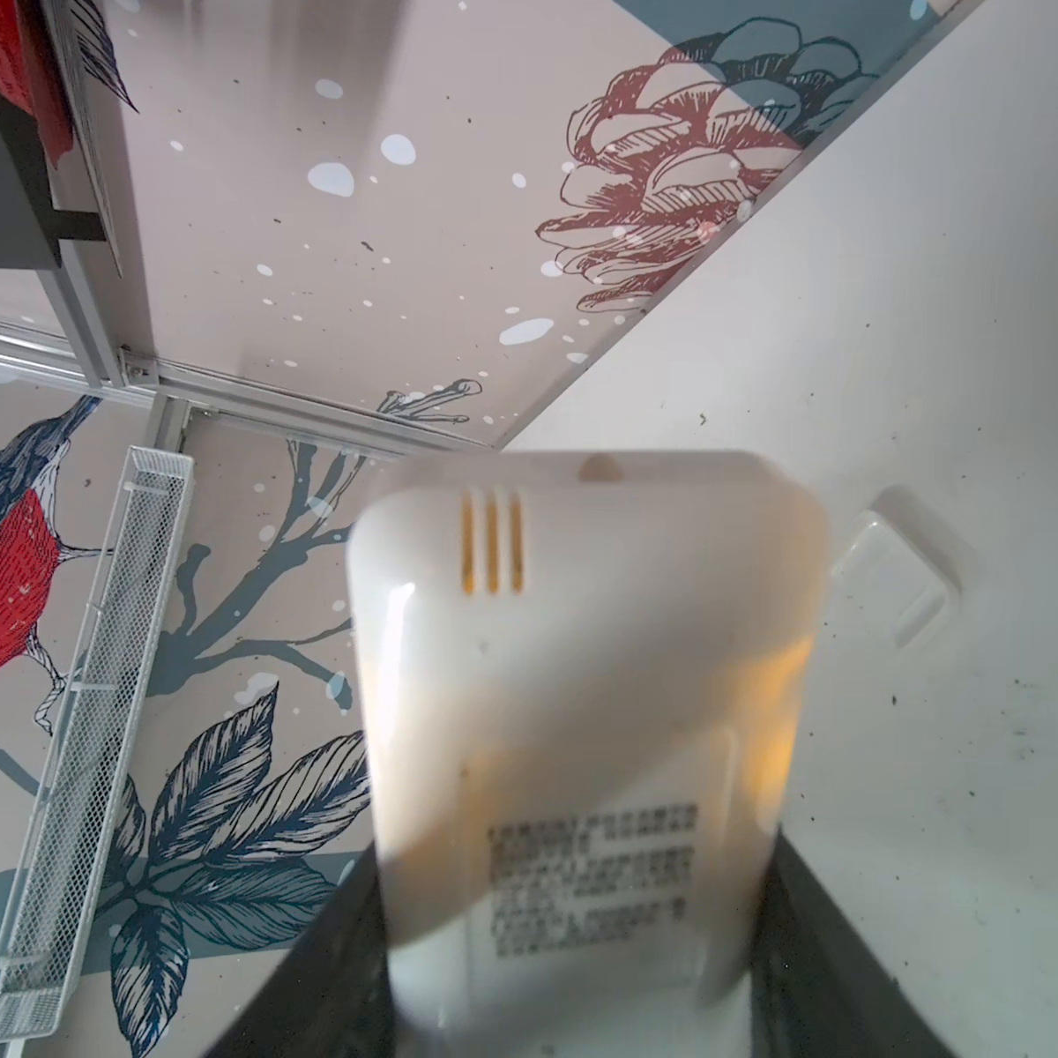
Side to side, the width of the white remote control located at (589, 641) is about 5 cm.
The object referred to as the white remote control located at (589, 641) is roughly 7 cm long.
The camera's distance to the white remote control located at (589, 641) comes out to 6 cm.
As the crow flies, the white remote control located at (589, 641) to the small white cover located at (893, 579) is 23 cm.
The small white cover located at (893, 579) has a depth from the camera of 25 cm.
